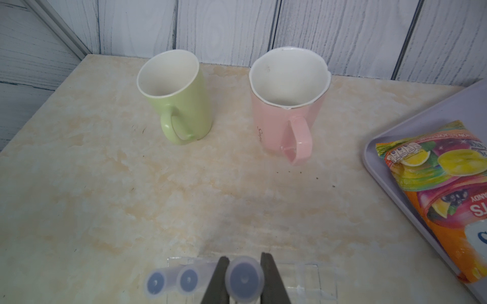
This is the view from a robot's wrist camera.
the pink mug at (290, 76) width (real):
2.8 in.
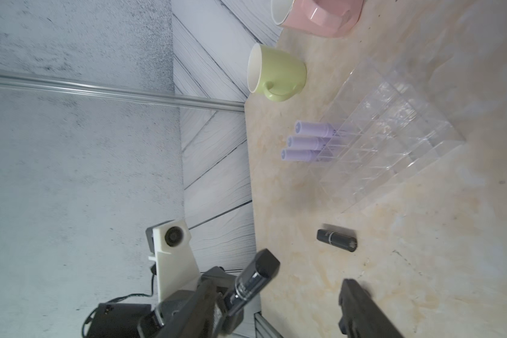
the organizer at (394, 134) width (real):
7.6 in.
